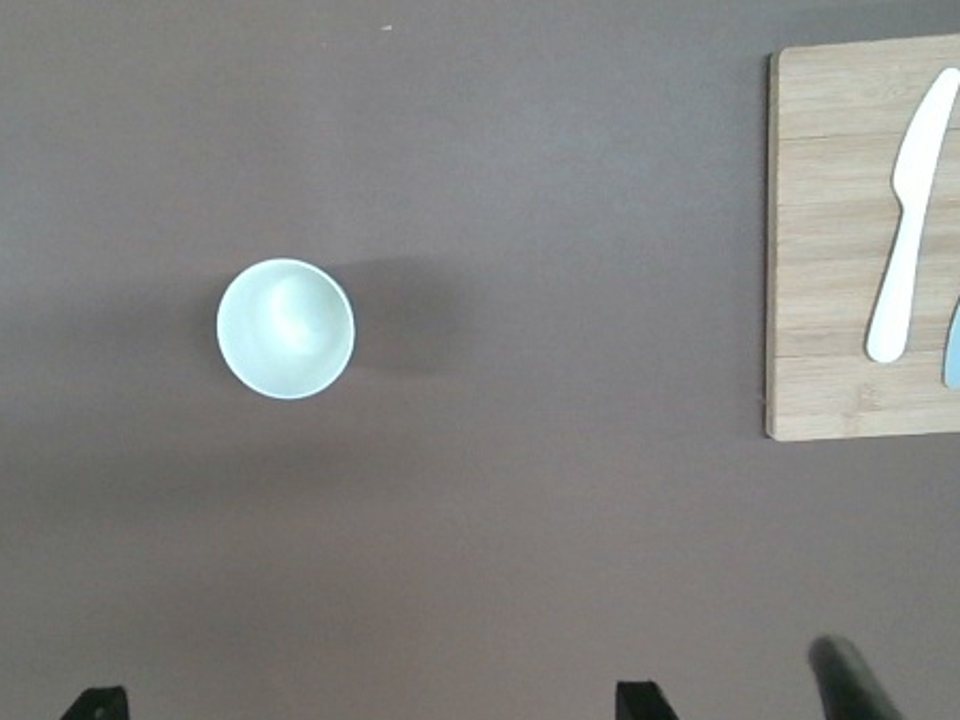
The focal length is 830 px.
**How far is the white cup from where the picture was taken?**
~511 millimeters.

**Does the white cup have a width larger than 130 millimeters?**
No.

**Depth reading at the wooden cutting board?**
~483 millimeters.

